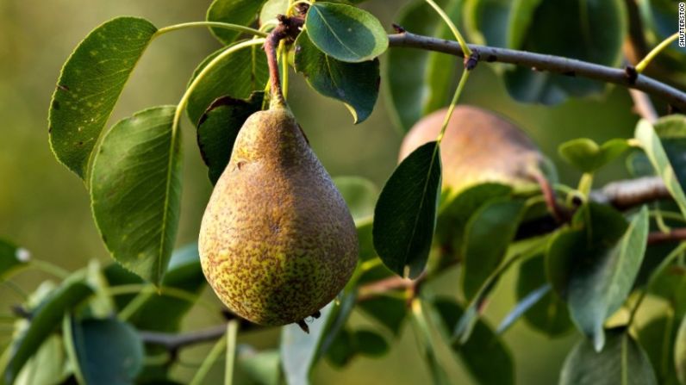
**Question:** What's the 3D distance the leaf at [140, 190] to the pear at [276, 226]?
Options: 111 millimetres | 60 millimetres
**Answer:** 111 millimetres

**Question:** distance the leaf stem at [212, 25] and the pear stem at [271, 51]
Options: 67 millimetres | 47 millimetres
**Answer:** 47 millimetres

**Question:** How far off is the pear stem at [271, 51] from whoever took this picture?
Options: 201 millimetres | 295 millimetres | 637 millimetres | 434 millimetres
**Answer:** 637 millimetres

